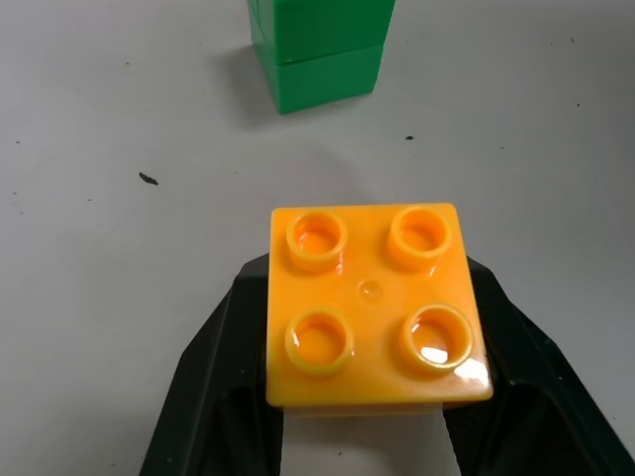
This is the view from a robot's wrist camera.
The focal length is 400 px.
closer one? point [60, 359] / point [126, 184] Point [60, 359] is nearer the lens.
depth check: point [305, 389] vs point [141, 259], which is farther point [141, 259]
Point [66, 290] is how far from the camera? I'd estimate 0.099m.
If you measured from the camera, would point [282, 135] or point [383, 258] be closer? Looks like point [383, 258].
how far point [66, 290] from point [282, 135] About 0.074m.
